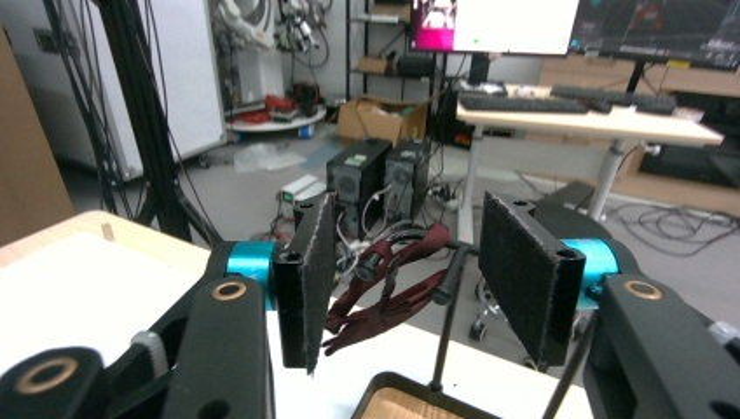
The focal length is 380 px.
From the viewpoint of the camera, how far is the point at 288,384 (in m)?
0.370

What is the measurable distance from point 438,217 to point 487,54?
841 millimetres

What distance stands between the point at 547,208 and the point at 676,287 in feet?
2.836

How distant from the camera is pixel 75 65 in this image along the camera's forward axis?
41.44 inches

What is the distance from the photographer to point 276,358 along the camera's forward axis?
397mm

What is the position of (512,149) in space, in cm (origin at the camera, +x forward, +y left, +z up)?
(175.5, -66.1, 27.7)

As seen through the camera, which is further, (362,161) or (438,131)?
(438,131)

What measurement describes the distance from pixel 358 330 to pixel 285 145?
2688 millimetres

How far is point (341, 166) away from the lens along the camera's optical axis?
5.274 feet

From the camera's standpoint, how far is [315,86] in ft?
10.750

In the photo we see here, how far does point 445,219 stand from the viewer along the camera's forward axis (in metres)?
2.002

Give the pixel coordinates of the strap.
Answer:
(384,292)

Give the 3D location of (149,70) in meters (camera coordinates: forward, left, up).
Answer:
(1.196, 0.699, 0.439)

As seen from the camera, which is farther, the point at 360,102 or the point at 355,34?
the point at 355,34

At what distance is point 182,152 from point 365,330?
2.343 m

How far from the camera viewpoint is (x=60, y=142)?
6.946 ft

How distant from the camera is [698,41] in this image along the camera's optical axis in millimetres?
1312

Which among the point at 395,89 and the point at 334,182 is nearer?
the point at 334,182
